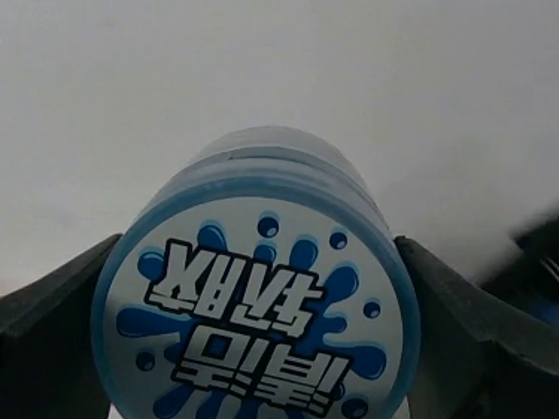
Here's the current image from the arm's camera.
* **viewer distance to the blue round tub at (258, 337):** 4.4 inches
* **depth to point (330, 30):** 18.5 inches
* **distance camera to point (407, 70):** 18.1 inches
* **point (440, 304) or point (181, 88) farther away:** Point (181, 88)
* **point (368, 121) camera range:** 17.8 inches
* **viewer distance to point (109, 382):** 4.6 inches
